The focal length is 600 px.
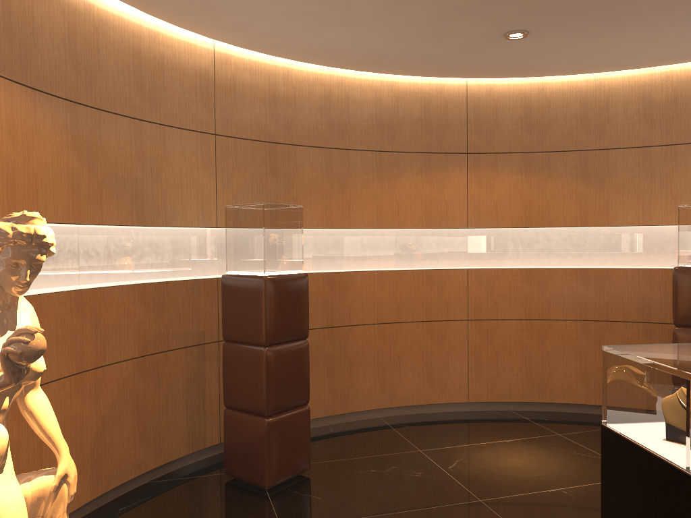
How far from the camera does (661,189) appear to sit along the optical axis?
5.60m

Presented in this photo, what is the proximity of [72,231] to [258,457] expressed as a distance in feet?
6.35

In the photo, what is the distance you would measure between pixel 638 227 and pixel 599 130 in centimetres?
100

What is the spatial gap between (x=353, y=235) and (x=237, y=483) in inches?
96.5

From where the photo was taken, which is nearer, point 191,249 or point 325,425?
point 191,249

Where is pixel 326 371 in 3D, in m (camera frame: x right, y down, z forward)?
(-0.18, 1.05, 5.56)

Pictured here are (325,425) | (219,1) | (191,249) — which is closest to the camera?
(219,1)

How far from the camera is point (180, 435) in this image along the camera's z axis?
4.54 meters

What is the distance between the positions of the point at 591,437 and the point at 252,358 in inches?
123

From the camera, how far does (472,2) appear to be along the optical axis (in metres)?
3.97

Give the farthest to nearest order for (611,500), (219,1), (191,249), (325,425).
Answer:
1. (325,425)
2. (191,249)
3. (219,1)
4. (611,500)

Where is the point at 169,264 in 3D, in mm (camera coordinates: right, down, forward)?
(-1306, 43, 4445)

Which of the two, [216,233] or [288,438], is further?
[216,233]

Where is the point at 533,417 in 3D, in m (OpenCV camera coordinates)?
(1.83, 1.55, 5.82)

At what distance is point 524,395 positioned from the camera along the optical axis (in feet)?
19.7

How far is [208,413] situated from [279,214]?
176 cm

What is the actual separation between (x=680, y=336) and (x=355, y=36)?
3529 mm

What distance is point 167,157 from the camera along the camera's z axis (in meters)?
4.42

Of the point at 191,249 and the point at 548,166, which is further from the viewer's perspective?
the point at 548,166

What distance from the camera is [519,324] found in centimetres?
599

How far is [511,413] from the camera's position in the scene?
5984mm

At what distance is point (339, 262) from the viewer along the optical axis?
18.4ft

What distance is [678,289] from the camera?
4832 millimetres
